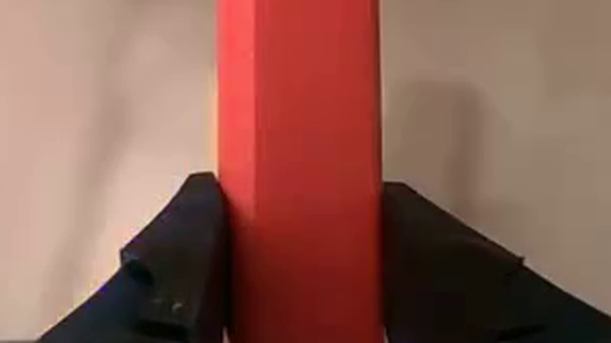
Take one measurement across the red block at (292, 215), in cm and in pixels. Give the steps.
Actual size ≈ 2.2 cm
Edge pixels: (230, 216), (379, 215)
Size in the image = √((379 - 230)² + (216 - 215)²) = 149 px
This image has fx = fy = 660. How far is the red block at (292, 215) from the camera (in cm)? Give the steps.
Depth = focal length · actual size / size in the image = 660 · 2.2 / 149 = 9.7 cm
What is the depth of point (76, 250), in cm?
23.4
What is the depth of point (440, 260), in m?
0.079
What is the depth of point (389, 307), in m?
0.090
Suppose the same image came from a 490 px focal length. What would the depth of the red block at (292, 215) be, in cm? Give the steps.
Depth = focal length · actual size / size in the image = 490 · 2.2 / 149 = 7.2 cm
